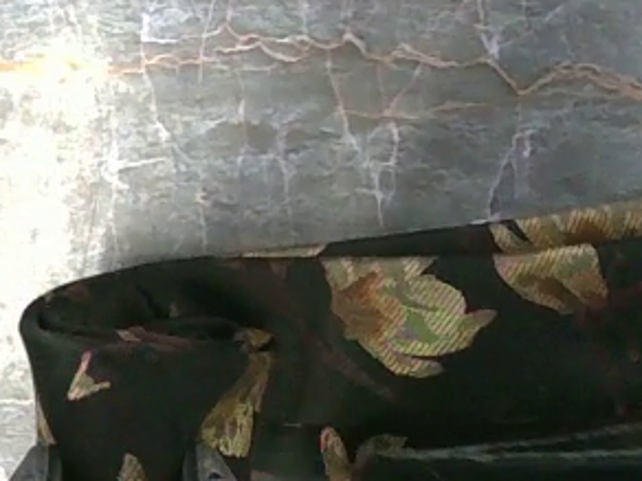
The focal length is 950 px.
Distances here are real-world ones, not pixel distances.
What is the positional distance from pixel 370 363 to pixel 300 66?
2.25 inches

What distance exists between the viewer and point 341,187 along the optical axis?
18.7 cm

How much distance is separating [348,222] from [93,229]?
0.049 m

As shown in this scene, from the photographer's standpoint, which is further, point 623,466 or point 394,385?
point 394,385

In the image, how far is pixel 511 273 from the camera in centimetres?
18.4

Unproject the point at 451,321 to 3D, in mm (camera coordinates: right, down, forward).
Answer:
(24, 16, 186)

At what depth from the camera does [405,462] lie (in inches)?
7.00

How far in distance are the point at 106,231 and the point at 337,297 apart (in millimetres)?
46

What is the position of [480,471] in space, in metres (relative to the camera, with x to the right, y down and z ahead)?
(0.026, 0.039, 0.166)

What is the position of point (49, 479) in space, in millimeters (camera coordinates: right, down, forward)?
(-35, 31, 117)

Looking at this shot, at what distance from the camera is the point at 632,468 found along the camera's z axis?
0.490ft

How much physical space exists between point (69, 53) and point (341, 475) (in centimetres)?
9.7

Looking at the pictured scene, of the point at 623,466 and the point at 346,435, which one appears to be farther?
the point at 346,435

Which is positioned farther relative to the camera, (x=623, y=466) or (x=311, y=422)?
(x=311, y=422)

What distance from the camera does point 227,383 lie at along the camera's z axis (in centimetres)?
14.1

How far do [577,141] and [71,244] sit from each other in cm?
9.7

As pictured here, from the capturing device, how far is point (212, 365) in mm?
139

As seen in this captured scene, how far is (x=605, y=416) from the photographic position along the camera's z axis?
0.188m

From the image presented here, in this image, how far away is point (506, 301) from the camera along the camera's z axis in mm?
186

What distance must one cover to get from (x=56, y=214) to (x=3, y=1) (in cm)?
4.1

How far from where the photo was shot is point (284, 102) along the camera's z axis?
184 millimetres
